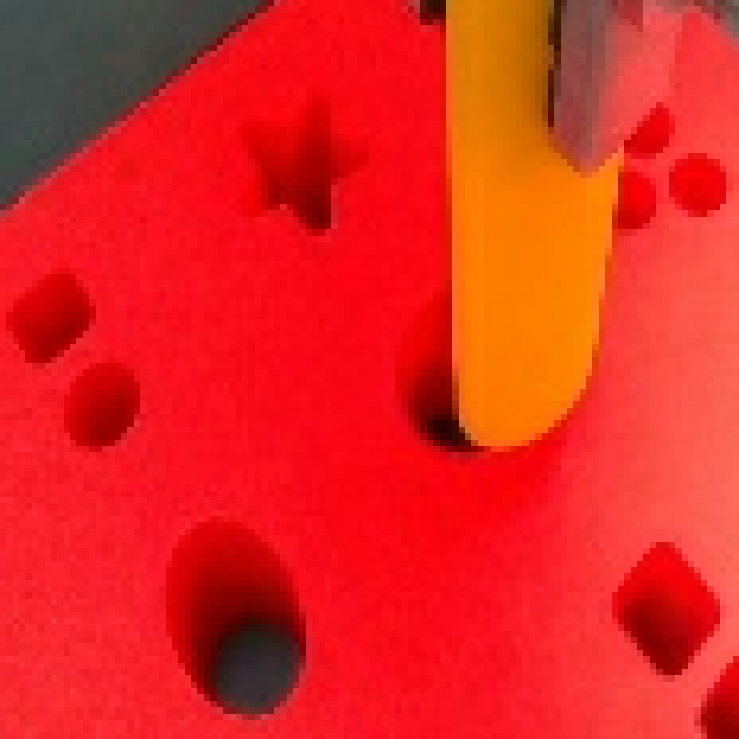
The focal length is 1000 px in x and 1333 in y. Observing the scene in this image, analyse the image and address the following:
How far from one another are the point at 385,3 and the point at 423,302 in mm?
80

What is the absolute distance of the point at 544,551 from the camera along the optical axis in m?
0.225

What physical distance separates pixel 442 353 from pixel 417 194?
0.033 m

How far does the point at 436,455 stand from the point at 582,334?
5.4 cm

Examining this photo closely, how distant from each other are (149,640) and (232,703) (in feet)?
0.162

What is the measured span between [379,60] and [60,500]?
123 mm

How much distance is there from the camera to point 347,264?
0.258m

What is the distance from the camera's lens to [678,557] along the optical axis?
22.3cm

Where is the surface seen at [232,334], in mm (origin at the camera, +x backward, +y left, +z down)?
(-252, 33, -7)

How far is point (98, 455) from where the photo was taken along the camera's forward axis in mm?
243

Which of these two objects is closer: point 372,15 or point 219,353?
point 219,353

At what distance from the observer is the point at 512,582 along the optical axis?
22.3 cm

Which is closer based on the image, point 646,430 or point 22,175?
point 646,430

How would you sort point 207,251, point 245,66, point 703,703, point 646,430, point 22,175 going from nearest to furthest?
1. point 703,703
2. point 646,430
3. point 207,251
4. point 245,66
5. point 22,175

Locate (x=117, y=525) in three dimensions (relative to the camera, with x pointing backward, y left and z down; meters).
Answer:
(-0.235, 0.056, 0.026)

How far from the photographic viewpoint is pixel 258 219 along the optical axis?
26.5cm

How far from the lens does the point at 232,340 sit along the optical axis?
0.251 m

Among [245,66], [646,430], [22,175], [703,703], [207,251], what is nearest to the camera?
[703,703]

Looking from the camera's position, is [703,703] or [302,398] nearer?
[703,703]

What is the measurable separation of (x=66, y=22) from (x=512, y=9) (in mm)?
232

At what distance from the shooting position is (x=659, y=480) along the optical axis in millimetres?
228

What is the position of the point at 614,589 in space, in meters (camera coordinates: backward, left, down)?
(-0.220, -0.054, 0.036)

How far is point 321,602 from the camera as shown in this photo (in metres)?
0.225
